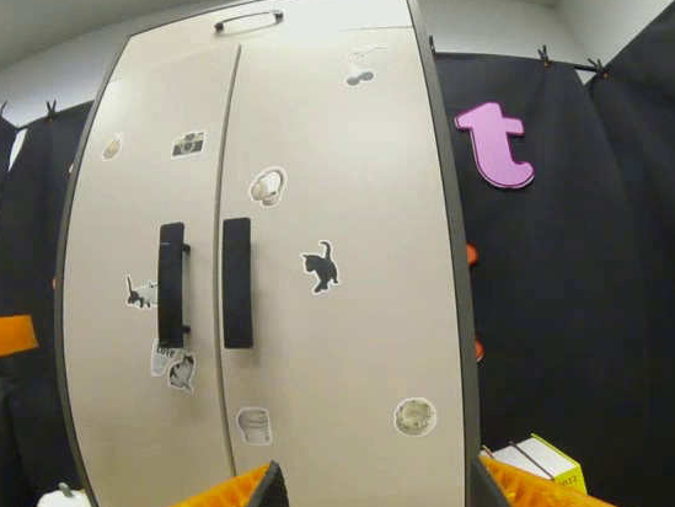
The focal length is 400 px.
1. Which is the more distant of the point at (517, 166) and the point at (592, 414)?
point at (517, 166)
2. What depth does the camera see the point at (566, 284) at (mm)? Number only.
794
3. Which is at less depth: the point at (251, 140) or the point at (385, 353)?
point at (385, 353)
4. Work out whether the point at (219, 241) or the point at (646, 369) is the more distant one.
point at (646, 369)
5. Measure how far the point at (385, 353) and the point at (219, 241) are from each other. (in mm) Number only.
227
